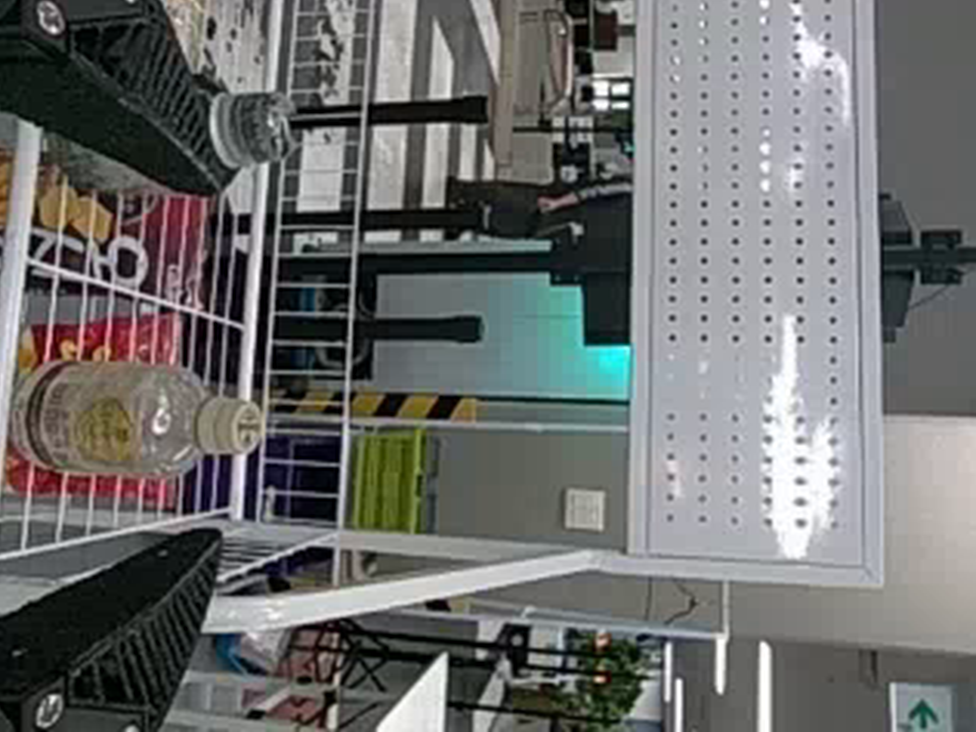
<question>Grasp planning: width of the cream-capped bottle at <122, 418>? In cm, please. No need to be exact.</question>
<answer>6 centimeters</answer>
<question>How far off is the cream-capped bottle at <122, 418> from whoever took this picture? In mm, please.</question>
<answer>342 millimeters</answer>
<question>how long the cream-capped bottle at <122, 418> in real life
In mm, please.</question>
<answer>130 millimeters</answer>
